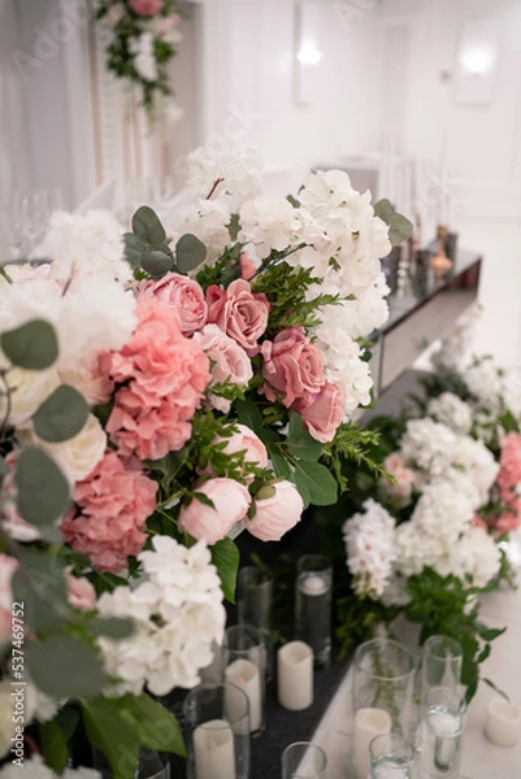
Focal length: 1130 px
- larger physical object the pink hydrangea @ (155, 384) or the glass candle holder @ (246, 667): the glass candle holder
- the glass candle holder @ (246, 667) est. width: 0.2 ft
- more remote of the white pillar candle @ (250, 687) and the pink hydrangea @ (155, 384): the white pillar candle
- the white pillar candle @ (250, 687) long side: 0.4 ft
